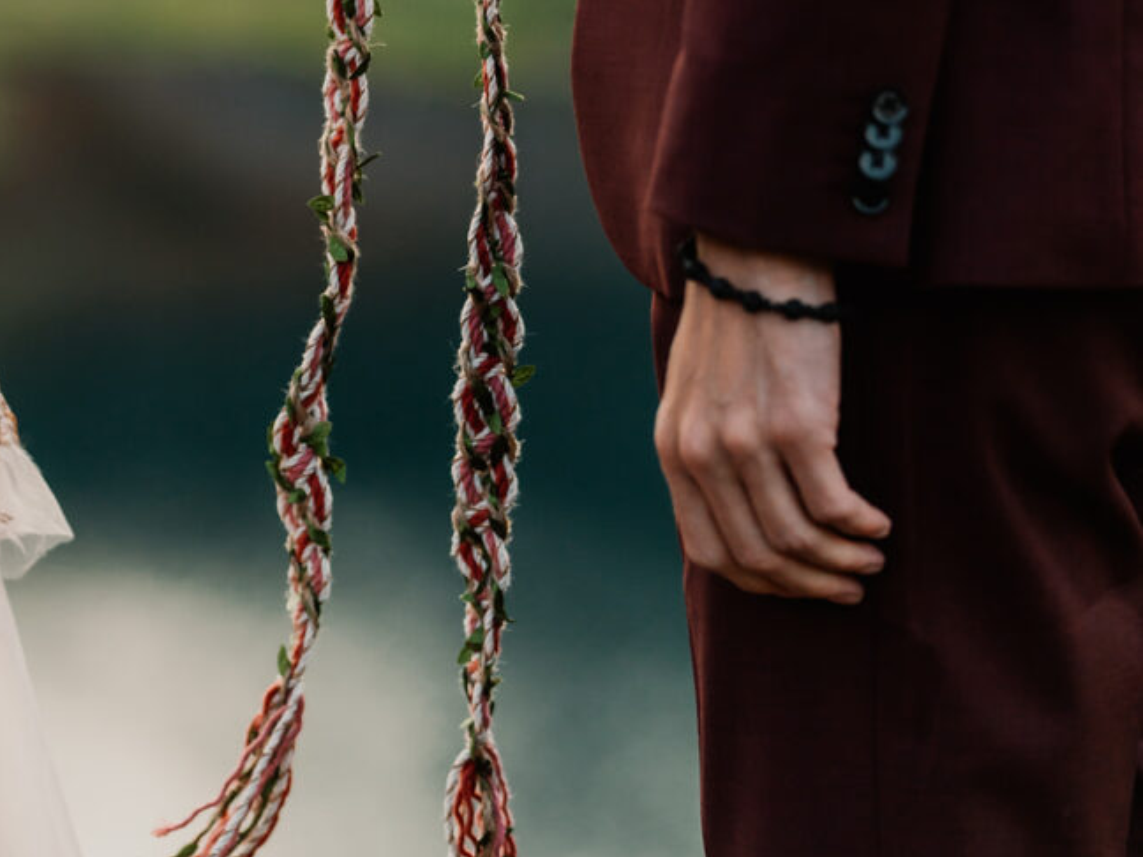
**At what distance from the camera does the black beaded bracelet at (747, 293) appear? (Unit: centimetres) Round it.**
95 centimetres

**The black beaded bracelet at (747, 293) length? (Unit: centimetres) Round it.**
6 centimetres

